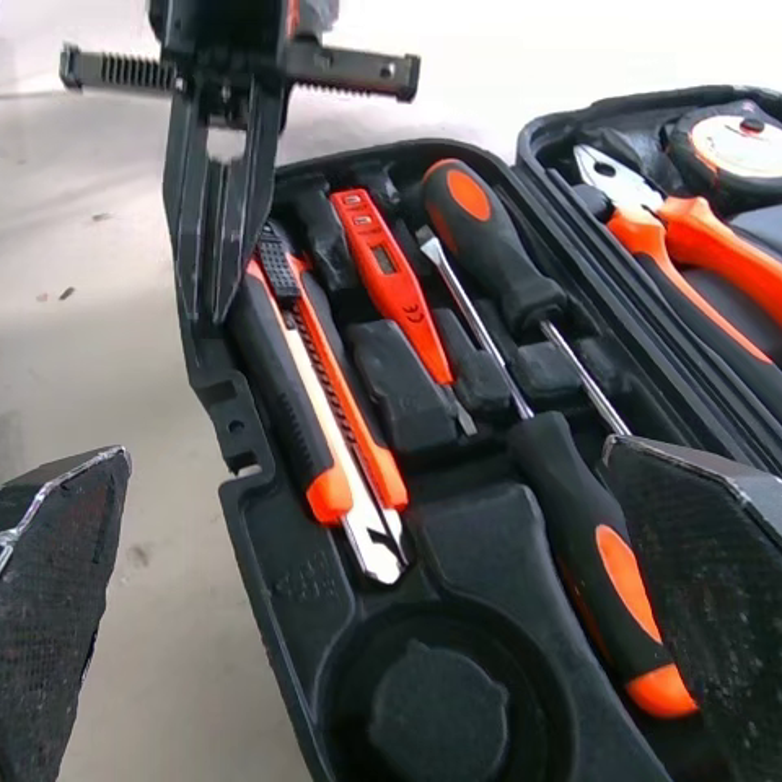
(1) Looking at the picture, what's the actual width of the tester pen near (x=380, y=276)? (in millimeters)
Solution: 18 millimeters
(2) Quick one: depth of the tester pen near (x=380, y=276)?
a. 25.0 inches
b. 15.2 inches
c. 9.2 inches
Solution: c
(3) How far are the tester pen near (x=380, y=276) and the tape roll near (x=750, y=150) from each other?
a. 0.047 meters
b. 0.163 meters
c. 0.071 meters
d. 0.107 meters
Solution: b
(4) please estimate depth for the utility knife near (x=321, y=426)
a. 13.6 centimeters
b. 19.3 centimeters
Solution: b
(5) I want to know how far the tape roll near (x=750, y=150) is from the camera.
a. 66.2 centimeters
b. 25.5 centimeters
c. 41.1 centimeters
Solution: b
